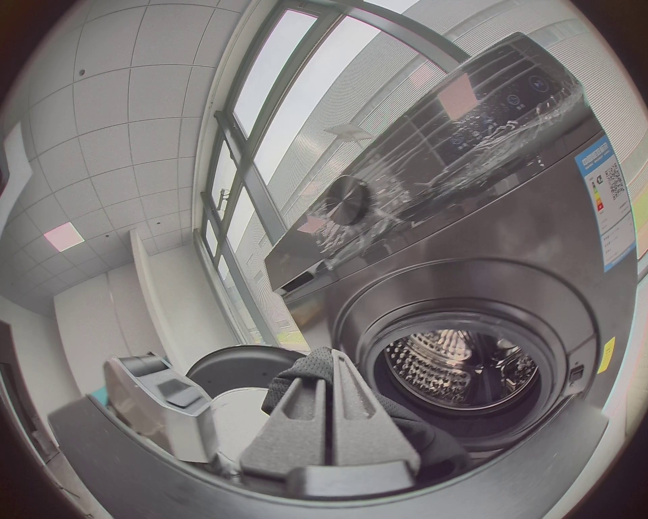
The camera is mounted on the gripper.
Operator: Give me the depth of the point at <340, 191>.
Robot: 20.2 cm from the camera.
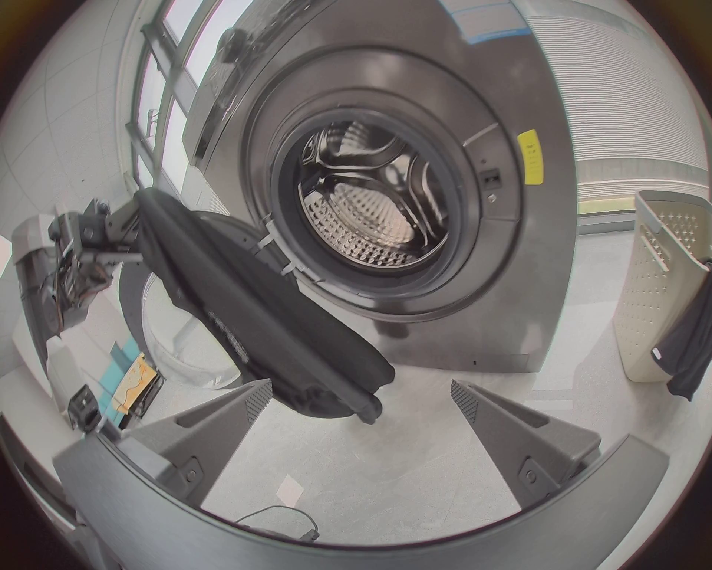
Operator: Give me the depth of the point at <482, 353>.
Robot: 35.6 cm from the camera.
